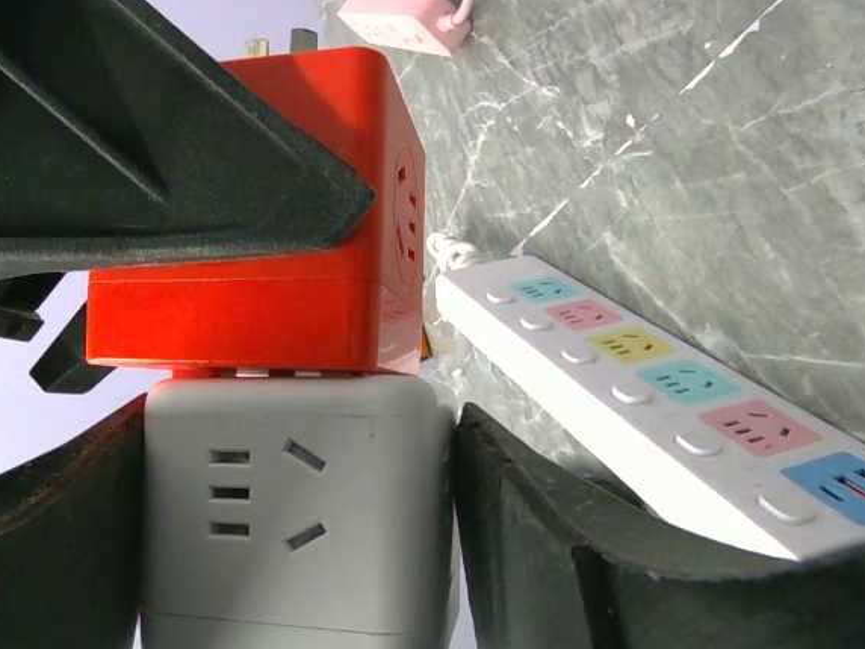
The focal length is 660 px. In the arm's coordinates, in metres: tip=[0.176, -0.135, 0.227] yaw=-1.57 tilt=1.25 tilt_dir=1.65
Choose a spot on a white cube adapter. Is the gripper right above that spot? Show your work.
White cube adapter: pixel (300, 580)
Spot straight below the gripper: right of the picture
Offset right in the picture ≈ 0.039 m (measured in the arm's xy plane; from this camera angle, the point appears left of the landing spot)
Offset up in the picture ≈ 0.019 m
Picture right, in the arm's axes = (cos(yaw), sin(yaw)) = (cos(-1.57), sin(-1.57)) = (0.001, -1.000)
Picture up, in the arm's axes = (-sin(yaw), cos(yaw)) = (1.000, 0.001)
Move = offset right · picture right + offset up · picture up = 0.039 · (0.001, -1.000) + 0.019 · (1.000, 0.001) = (0.019, -0.039) m
Goal = tip + move = (0.176, -0.135) + (0.019, -0.039) = (0.195, -0.174) m
Length of the move = √(0.019² + (-0.039)²) = 0.043 m
Lined up (within 0.02 m)? 0.043 ≥ 0.02, so no
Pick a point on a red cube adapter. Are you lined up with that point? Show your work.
Red cube adapter: pixel (316, 310)
Spot straight below the gripper: right of the picture
Offset right in the picture ≈ 0.001 m
Offset up in the picture ≈ 0.040 m
Picture right, in the arm's axes = (cos(yaw), sin(yaw)) = (cos(-1.57), sin(-1.57)) = (0.001, -1.000)
Picture up, in the arm's axes = (-sin(yaw), cos(yaw)) = (1.000, 0.001)
Move = offset right · picture right + offset up · picture up = 0.001 · (0.001, -1.000) + 0.040 · (1.000, 0.001) = (0.040, -0.001) m
Goal = tip + move = (0.176, -0.135) + (0.040, -0.001) = (0.216, -0.136) m
Length of the move = √(0.040² + (-0.001)²) = 0.040 m
Lined up (within 0.02 m)? 0.040 ≥ 0.02, so no
